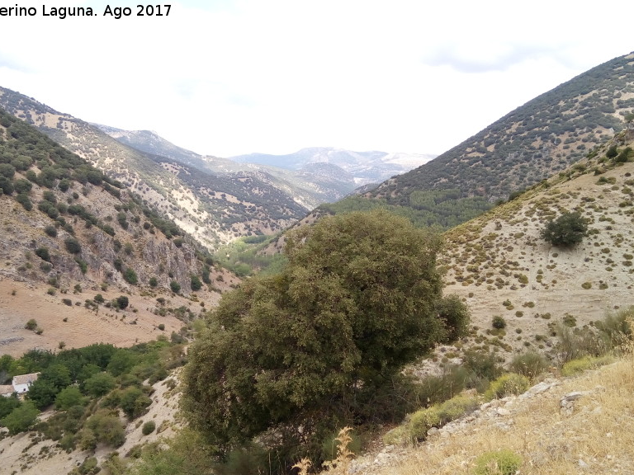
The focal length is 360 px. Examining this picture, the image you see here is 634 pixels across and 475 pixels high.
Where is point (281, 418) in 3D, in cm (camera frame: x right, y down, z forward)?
(-141, 702, 1368)

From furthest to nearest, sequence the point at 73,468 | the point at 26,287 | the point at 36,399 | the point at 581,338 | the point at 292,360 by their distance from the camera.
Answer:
1. the point at 26,287
2. the point at 36,399
3. the point at 73,468
4. the point at 581,338
5. the point at 292,360

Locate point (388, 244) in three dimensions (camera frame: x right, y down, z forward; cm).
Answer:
(277, 29, 1466)

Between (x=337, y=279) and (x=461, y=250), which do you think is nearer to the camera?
(x=337, y=279)

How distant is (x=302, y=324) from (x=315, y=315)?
622 mm

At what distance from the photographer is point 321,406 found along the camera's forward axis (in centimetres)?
1334

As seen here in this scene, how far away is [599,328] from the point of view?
56.7 feet

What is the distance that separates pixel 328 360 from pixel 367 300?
2624 mm

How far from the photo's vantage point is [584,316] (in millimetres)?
20145

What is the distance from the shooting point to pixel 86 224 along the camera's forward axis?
226ft

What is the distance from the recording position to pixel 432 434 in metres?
8.90

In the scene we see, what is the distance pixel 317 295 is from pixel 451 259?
18365mm

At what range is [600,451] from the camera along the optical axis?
5461mm

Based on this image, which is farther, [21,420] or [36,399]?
[36,399]

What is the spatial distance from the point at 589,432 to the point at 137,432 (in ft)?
96.3

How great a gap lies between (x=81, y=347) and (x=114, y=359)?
10.9 meters

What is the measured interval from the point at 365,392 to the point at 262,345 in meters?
5.03

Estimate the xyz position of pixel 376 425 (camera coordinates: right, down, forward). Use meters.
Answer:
(2.03, 6.63, 12.81)

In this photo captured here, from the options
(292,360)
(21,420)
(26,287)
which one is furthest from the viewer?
(26,287)

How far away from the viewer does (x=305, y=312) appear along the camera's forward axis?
41.7ft

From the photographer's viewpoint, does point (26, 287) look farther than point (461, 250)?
Yes

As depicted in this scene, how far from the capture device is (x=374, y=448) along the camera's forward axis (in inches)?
415

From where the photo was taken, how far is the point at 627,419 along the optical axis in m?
6.08
